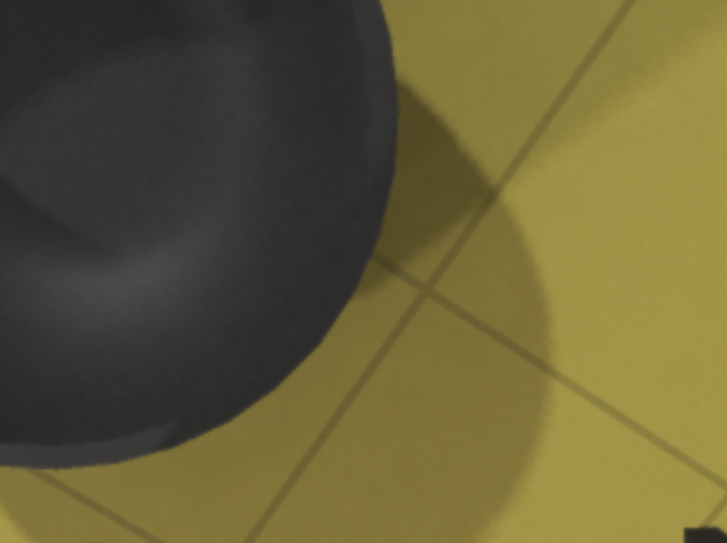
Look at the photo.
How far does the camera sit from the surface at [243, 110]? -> 154mm
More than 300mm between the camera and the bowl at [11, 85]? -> Nope
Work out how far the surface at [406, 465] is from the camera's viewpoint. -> 170mm
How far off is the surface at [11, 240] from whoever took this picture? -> 159mm
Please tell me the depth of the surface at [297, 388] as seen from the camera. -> 167mm
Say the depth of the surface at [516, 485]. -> 170mm
